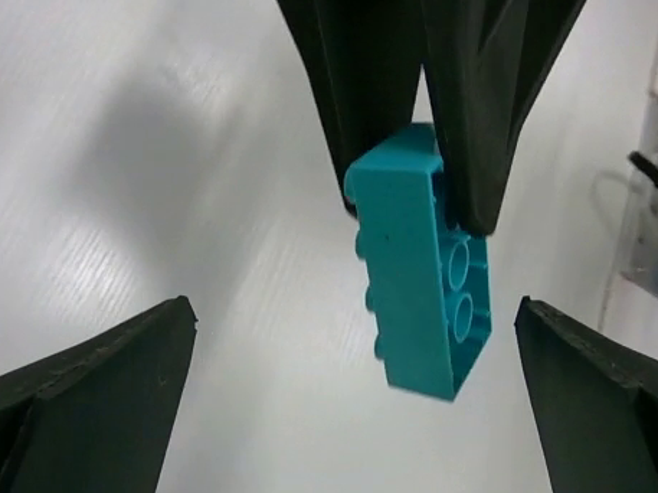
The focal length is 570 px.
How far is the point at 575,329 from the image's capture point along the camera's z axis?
0.374 feet

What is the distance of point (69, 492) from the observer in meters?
0.094

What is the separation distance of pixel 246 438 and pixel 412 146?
268mm

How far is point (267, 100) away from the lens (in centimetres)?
37.9

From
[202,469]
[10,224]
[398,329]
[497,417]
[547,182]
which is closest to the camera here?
[398,329]

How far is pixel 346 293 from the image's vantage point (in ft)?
1.259

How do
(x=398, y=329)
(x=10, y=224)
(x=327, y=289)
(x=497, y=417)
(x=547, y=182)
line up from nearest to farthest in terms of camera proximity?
(x=398, y=329) < (x=10, y=224) < (x=327, y=289) < (x=497, y=417) < (x=547, y=182)

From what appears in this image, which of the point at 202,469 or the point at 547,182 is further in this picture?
the point at 547,182

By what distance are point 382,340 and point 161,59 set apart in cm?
28.0

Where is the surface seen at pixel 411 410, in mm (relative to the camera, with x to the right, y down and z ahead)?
(58, 114, 392)

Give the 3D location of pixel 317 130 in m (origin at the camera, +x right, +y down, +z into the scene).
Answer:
(-0.007, -0.080, 0.391)

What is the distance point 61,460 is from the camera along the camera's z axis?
0.301 ft

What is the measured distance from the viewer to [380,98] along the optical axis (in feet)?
0.461

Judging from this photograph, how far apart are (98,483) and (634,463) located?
0.090m

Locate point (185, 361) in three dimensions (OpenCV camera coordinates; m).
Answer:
(-0.036, 0.029, 0.148)

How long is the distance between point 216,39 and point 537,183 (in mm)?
281

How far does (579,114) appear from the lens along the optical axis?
502 mm

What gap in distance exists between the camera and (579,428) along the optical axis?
0.103 metres

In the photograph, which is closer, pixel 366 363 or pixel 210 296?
pixel 210 296

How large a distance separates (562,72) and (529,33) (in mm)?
409

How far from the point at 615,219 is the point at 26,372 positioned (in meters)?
0.516

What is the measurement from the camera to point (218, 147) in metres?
0.361
